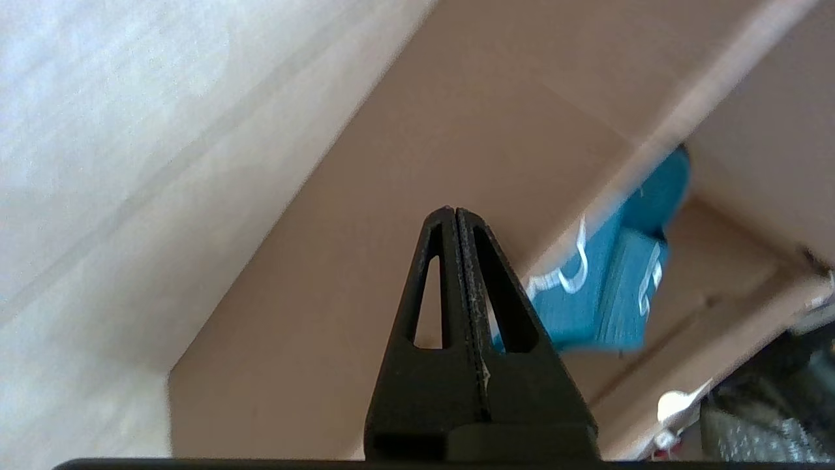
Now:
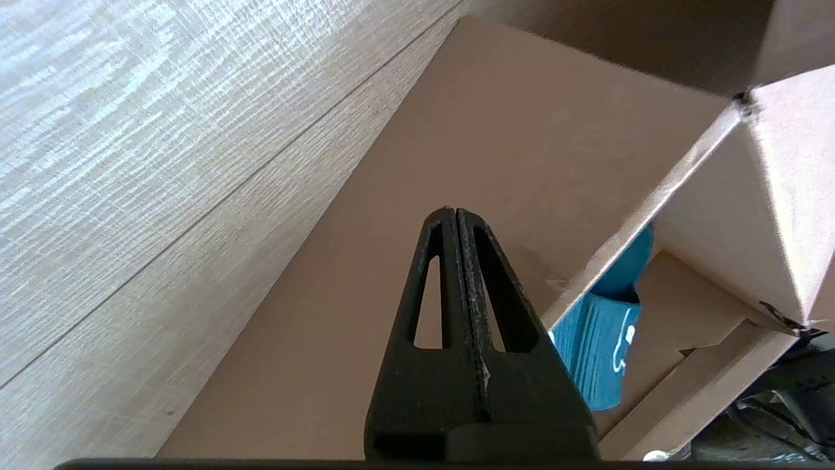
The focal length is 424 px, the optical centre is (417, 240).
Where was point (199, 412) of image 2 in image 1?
[216, 321]
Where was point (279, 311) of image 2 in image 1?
[294, 219]
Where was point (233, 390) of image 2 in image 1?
[249, 297]
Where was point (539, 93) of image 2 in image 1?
out of view
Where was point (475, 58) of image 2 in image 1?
out of view
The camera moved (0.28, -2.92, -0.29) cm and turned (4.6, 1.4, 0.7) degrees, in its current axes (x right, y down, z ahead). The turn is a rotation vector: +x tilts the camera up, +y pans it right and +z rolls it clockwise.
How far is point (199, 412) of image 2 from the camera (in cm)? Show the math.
Match in image 1: (216, 321)
Lens distortion: small
Corrected for the turn = (216, 321) rotated by (-4.6, -1.4, -0.7) degrees = (200, 361)
Shift in y = 361 − 412 = -51 px
Pixels from centre = 361 − 240 = 121 px
Depth = (focal length × move down − pixels from centre × move ahead) / shift = (424 × (-2.92) − 121 × (-0.29)) / (-51) = (-1238.08 − (-35.09)) / (-51) = -1202.99 / (-51) = 23.6 cm
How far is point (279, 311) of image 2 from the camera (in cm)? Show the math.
Match in image 1: (294, 219)
Lens distortion: small
Corrected for the turn = (294, 219) rotated by (-4.6, -1.4, -0.7) degrees = (283, 255)
Shift in y = 255 − 311 = -56 px
Pixels from centre = 255 − 240 = 15 px
Depth = (focal length × move down − pixels from centre × move ahead) / shift = (424 × (-2.92) − 15 × (-0.29)) / (-56) = (-1238.08 − (-4.35)) / (-56) = -1233.73 / (-56) = 22.0 cm
